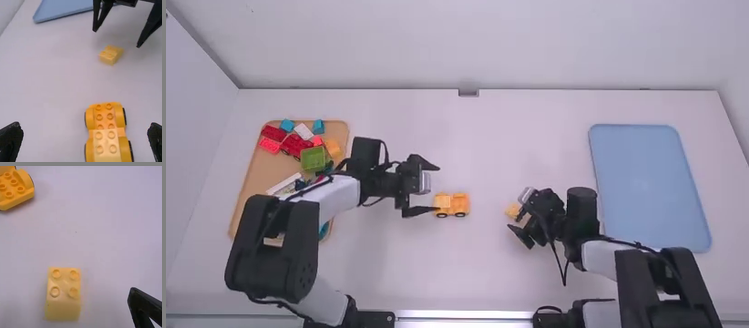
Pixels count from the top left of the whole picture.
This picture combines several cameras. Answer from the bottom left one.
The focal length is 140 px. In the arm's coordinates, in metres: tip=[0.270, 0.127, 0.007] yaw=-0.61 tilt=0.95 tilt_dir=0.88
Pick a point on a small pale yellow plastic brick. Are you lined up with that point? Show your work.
Small pale yellow plastic brick: at (64, 293)
Going straight down, the gripper lands at: (59, 300)
Error right in the image ≈ 0.005 m
Error up in the image ≈ 0.007 m
Image right, in the arm's axes = (cos(yaw), sin(yaw)) = (cos(-0.61), sin(-0.61)) = (0.820, -0.573)
Image up, in the arm's axes = (-sin(yaw), cos(yaw)) = (0.573, 0.820)
Move = error right × image right + error up × image up = 0.005 × (0.820, -0.573) + 0.007 × (0.573, 0.820) = (0.008, 0.003) m
New position = tip + move = (0.270, 0.127) + (0.008, 0.003) = (0.278, 0.130) m
Distance to move = √(0.008² + 0.003²) = 0.009 m
Lined up (within 0.02 m)? 0.009 < 0.02, so yes
